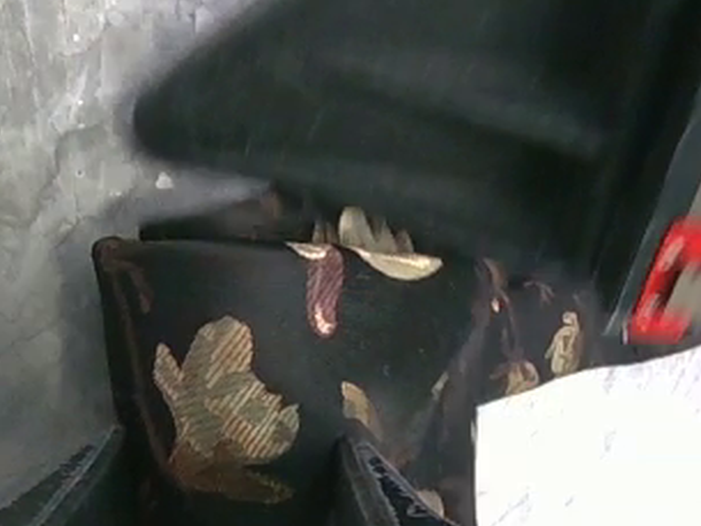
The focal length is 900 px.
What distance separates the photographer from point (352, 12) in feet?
0.45

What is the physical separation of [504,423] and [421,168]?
0.15 meters

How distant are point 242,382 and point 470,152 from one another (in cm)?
5.1

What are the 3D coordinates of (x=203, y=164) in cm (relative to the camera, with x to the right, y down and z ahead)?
(-2.6, -1.7, 15.7)

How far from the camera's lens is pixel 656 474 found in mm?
375

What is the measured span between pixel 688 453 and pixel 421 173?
1.002 ft

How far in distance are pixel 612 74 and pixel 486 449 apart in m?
0.16

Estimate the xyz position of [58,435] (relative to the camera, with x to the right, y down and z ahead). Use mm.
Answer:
(-52, 31, 155)

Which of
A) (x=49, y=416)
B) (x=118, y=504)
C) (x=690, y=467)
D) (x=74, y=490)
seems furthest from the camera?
(x=690, y=467)

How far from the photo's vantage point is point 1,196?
146 mm

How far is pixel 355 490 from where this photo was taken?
120 mm

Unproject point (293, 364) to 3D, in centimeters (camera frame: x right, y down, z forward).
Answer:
(-0.9, 1.6, 13.7)

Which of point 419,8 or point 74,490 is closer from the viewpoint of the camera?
point 74,490

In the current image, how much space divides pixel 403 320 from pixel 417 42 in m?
0.05

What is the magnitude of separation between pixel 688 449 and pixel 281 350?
320 millimetres

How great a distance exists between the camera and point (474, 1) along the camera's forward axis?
0.434ft

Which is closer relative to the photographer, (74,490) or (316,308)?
(74,490)

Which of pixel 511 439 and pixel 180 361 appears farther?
pixel 511 439

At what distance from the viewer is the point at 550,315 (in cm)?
25.6

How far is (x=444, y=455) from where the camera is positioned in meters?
0.18

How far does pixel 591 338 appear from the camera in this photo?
0.934 feet

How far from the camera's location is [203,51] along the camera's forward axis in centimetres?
14.8

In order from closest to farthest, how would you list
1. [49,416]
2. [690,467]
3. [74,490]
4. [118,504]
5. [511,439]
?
[74,490] → [118,504] → [49,416] → [511,439] → [690,467]
